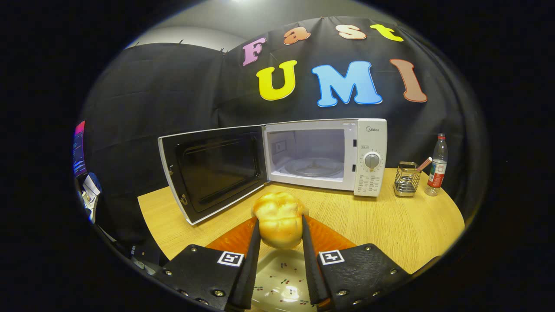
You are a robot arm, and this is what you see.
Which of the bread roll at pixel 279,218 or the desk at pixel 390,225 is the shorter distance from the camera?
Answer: the bread roll
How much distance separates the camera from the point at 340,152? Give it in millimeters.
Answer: about 599 mm
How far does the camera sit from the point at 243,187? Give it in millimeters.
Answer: about 412 mm
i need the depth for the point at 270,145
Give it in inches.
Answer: about 20.0 in
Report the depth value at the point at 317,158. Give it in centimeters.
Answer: about 63.3 cm
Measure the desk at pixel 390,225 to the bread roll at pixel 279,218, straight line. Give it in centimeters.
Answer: about 29.0 cm
